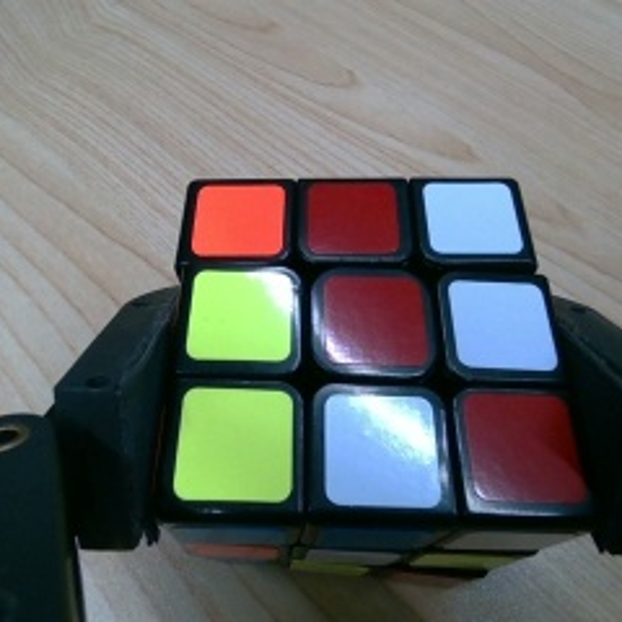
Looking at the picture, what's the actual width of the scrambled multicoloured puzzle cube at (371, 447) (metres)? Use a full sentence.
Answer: Side to side, the width of the scrambled multicoloured puzzle cube at (371, 447) is about 0.057 m.
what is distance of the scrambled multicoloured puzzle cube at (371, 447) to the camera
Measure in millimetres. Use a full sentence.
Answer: The scrambled multicoloured puzzle cube at (371, 447) lies at roughly 76 mm from the camera.
